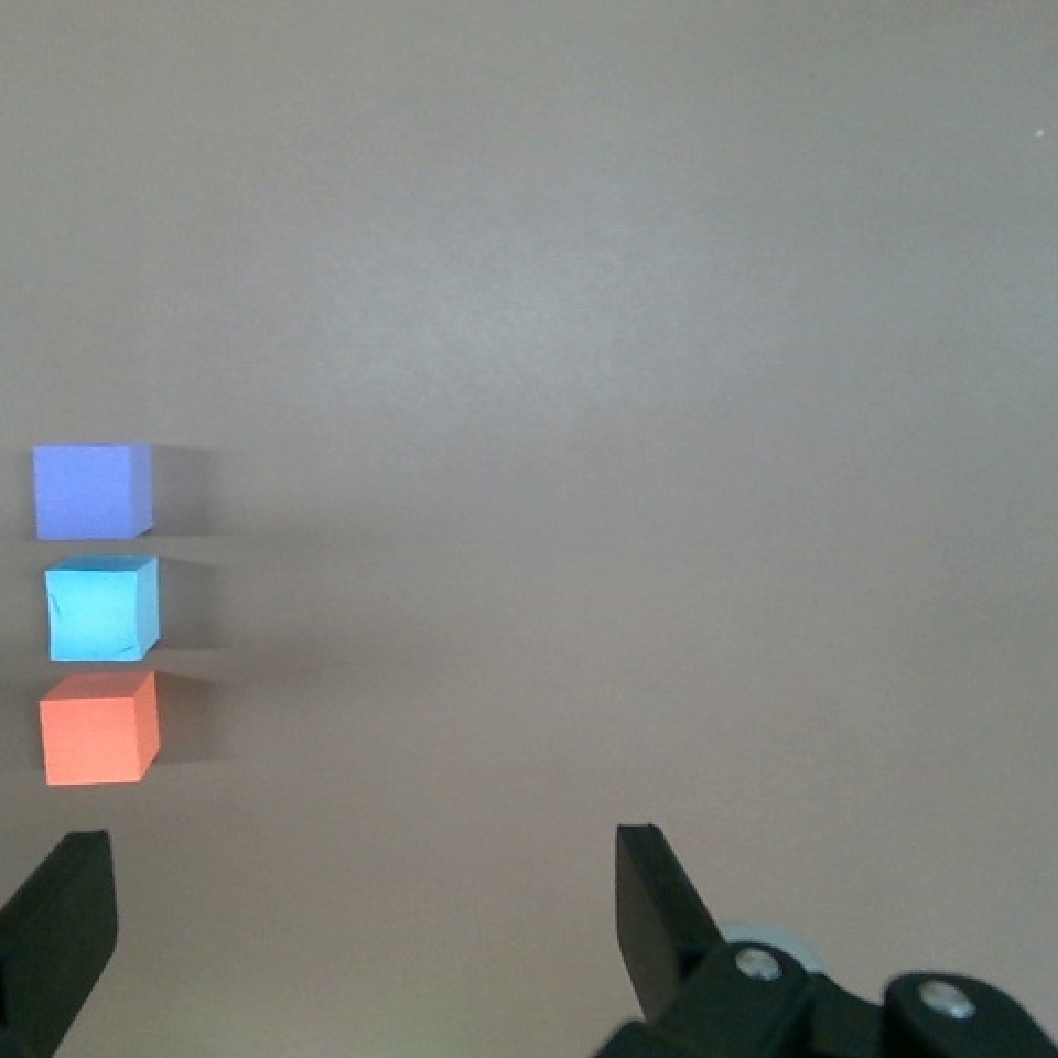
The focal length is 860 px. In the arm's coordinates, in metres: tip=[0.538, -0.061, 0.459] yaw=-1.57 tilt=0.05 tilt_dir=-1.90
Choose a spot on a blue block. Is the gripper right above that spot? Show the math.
Blue block: pixel (91, 486)
Going straight down, the gripper lands at: (370, 530)
Gap right in the image ≈ -0.176 m
Gap up in the image ≈ 0.040 m
Image right, in the arm's axes = (cos(yaw), sin(yaw)) = (cos(-1.57), sin(-1.57)) = (0.001, -1.000)
Image up, in the arm's axes = (-sin(yaw), cos(yaw)) = (1.000, 0.001)
Move = gap right × image right + gap up × image up = -0.176 × (0.001, -1.000) + 0.040 × (1.000, 0.001) = (0.040, 0.176) m
Target = tip + move = (0.538, -0.061) + (0.040, 0.176) = (0.578, 0.115) m
Distance to move = √(0.040² + 0.176²) = 0.180 m
Lined up (within 0.02 m)? 0.180 ≥ 0.02, so no
